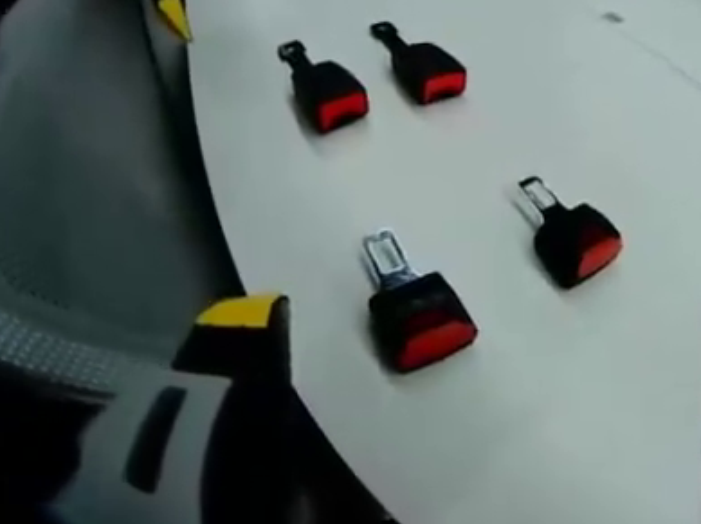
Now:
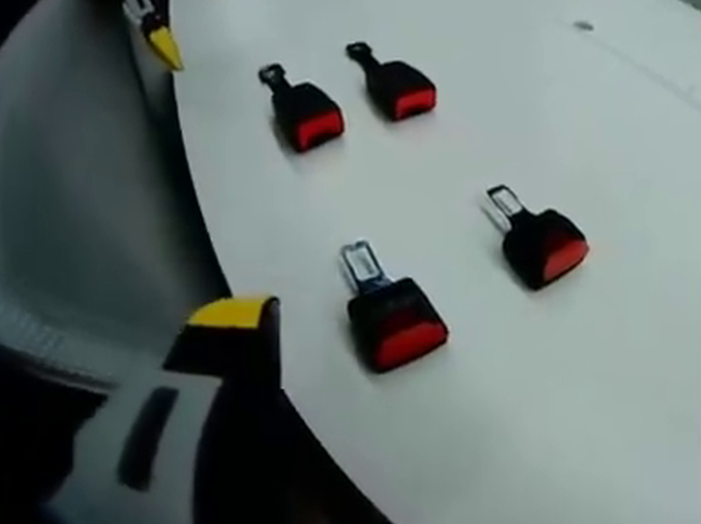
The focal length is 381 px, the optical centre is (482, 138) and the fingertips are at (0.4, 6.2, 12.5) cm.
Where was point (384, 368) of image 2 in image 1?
[407, 368]
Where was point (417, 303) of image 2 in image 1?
[445, 300]
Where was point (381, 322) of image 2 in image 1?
[406, 320]
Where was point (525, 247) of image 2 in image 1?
[557, 243]
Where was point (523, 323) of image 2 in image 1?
[554, 323]
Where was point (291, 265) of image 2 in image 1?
[308, 255]
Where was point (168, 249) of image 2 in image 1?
[176, 244]
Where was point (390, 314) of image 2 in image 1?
[415, 311]
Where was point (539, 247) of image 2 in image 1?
[574, 243]
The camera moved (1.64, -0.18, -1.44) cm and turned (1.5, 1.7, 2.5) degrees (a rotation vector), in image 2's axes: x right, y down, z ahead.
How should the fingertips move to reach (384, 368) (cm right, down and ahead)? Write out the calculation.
Same point in image 1: (407, 368)
Lens distortion: too large to triangulate
Estimated depth ≈ 18.4 cm
Right of the camera ≈ -5.6 cm
Down from the camera ≈ 13.2 cm
From the fingertips = (right, down, depth) − fingertips = (-5.6, 13.2, 18.4) − (0.4, 6.2, 12.5) = (-6.0, 7.0, 5.9) cm
Between the fingers? no
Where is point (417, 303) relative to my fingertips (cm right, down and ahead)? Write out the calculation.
Same point in image 1: (445, 300)
Lens distortion: too large to triangulate
Estimated depth ≈ 20.2 cm
Right of the camera ≈ -3.8 cm
Down from the camera ≈ 9.5 cm
From the fingertips = (right, down, depth) − fingertips = (-3.8, 9.5, 20.2) − (0.4, 6.2, 12.5) = (-4.2, 3.3, 7.7) cm
Between the fingers? no
